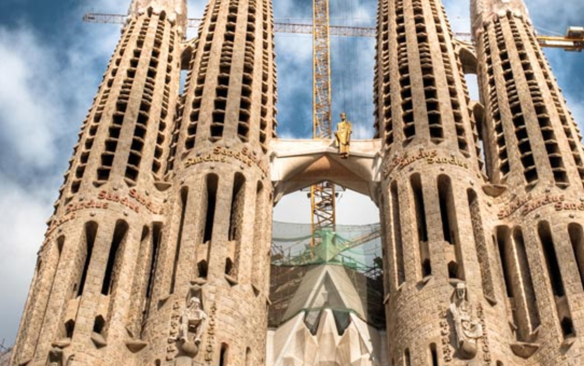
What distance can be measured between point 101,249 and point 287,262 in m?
11.9

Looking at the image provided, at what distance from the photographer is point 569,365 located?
3457 cm

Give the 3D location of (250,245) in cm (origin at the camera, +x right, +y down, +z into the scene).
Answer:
(-147, 221, 4001)

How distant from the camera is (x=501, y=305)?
37.7 meters

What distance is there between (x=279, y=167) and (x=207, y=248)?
7.96 metres

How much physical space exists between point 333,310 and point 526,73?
13208 mm

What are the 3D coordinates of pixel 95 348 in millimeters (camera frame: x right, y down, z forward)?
(-6116, 5129, 35556)

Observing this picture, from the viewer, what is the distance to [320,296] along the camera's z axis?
142ft

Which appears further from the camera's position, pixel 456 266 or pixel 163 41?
pixel 163 41

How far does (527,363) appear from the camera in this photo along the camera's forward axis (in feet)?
119

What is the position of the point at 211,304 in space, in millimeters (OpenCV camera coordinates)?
(-2576, 3921, 36616)

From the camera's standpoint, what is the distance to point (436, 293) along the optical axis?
37.3m

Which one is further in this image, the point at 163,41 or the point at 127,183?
the point at 163,41

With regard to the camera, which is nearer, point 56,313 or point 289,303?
point 56,313

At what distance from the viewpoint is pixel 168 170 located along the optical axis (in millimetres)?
44377

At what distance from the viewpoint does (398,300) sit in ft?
127

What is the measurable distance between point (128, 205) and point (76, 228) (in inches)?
89.4

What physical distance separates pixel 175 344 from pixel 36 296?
5.37m

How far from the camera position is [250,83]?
47062 millimetres

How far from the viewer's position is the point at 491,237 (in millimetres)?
40424

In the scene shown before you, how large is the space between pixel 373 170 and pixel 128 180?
35.3ft
